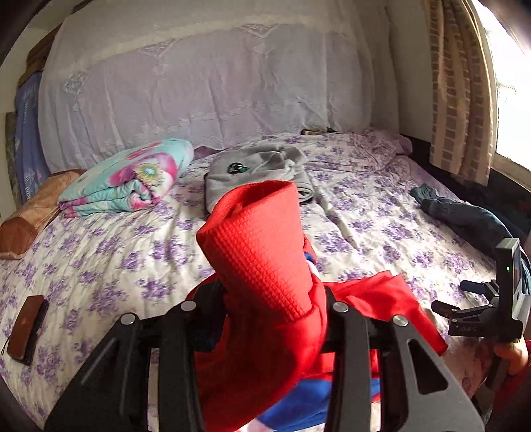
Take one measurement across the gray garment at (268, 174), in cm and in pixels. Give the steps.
Actual span: about 24.7 cm
Edge pixels: (205, 182), (304, 170)
Span in the image = sqrt((304 - 205)^2 + (182 - 170)^2) = 100 px
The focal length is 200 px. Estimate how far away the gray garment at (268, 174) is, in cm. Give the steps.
Depth = focal length * actual span / span in the image = 200 * 24.7 / 100 = 49.4 cm
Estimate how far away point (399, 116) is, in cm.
79.5
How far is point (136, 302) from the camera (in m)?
0.236
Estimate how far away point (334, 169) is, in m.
0.703
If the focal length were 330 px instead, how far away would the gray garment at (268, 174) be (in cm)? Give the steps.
Depth = focal length * actual span / span in the image = 330 * 24.7 / 100 = 81.5 cm
